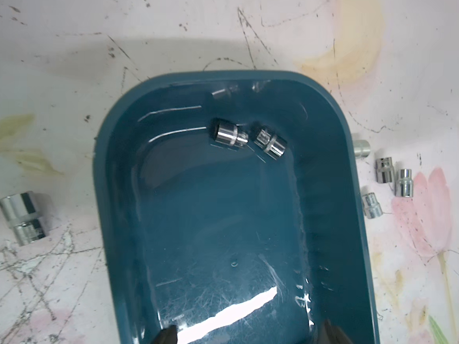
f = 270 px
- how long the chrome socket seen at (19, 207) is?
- 1.1 inches
